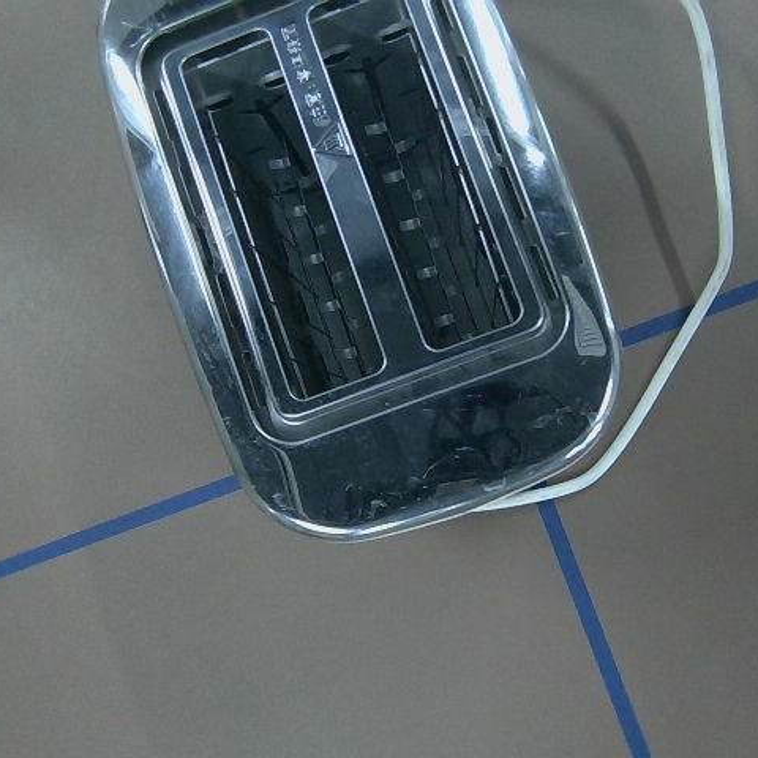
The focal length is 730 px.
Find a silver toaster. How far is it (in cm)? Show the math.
Position in the image: (363, 221)
Edges: (171, 294), (561, 169)
Size in the image = sqrt((561 - 171)**2 + (294 - 169)**2) = 410 px
Physical size ~ 15.2 cm
Distance from the camera = focal length * physical size / size in the image = 730 * 15.2 / 410 = 27.1 cm
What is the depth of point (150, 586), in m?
0.457
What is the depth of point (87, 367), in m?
0.472
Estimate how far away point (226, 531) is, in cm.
45.5
